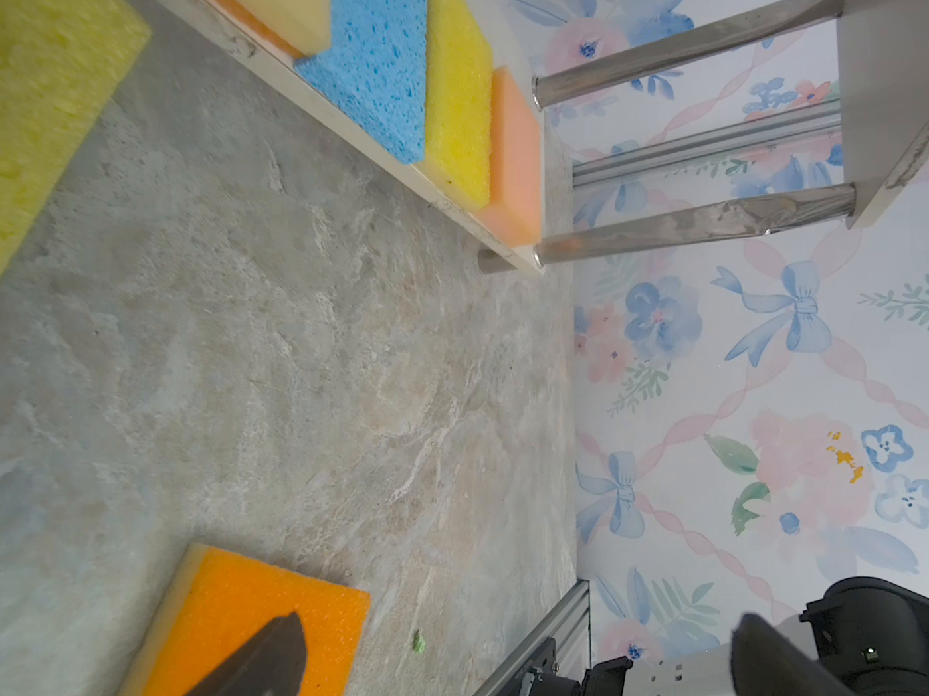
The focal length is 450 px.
Distance and direction, both horizontal and vertical, from the gripper's aim to the blue sponge @ column 369, row 75? No need to be exact.
The offset is 3 in left and 5 in up.
If the gripper were to line up with the yellow sponge @ column 10, row 50, would it shift left or right?
I'm going with left.
In the photo, does the orange sponge @ column 228, row 592 appear to the left of the hand?
Yes.
